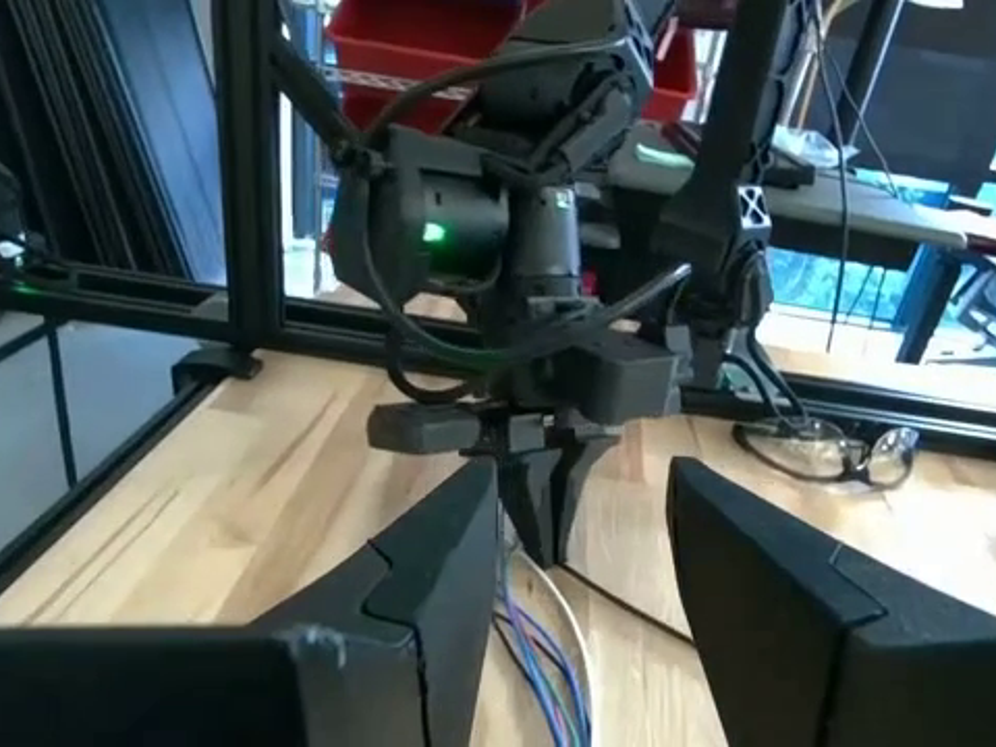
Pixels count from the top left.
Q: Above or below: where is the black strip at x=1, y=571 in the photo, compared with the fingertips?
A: Below.
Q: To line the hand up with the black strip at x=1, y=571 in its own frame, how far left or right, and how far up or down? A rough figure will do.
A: Left 10 inches, then down 5 inches.
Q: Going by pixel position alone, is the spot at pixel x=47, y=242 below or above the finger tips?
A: Above.
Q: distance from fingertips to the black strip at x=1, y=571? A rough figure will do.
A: 13 inches.
